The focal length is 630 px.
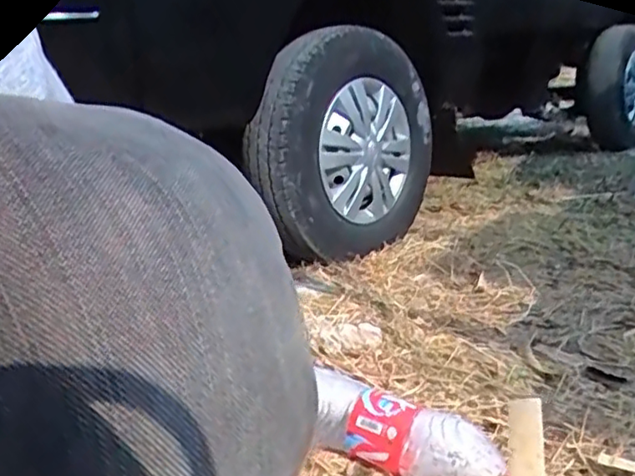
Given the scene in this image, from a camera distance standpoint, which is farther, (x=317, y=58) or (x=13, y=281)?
(x=317, y=58)

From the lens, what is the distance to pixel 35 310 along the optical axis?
11.3cm

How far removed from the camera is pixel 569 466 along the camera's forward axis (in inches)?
28.78

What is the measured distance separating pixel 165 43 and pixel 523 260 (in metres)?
0.987

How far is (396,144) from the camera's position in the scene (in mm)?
1585

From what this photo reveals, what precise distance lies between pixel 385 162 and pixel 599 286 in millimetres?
583

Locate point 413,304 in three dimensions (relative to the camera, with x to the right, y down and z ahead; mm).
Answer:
(189, 132, 1254)

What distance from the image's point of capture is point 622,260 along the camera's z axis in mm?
1319

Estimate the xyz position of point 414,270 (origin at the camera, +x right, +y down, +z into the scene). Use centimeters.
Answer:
(22.6, 7.5, 148.5)

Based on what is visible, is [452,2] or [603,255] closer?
[603,255]

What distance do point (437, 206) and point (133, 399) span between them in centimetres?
198.5

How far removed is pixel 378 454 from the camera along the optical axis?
72.4 cm

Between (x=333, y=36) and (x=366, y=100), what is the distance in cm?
16.3

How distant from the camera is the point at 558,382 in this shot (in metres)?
0.920

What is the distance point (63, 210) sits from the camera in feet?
0.396

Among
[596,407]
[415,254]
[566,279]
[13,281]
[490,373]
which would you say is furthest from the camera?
[415,254]

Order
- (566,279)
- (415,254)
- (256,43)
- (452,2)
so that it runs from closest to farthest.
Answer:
(566,279), (256,43), (415,254), (452,2)

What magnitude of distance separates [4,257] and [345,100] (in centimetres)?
139.5

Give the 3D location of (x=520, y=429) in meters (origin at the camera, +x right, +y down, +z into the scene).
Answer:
(0.153, 0.145, 0.479)

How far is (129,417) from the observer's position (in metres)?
0.118

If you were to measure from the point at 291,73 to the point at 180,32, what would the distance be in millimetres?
378

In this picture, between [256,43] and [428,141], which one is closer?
[256,43]

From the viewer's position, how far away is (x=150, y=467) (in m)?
0.121
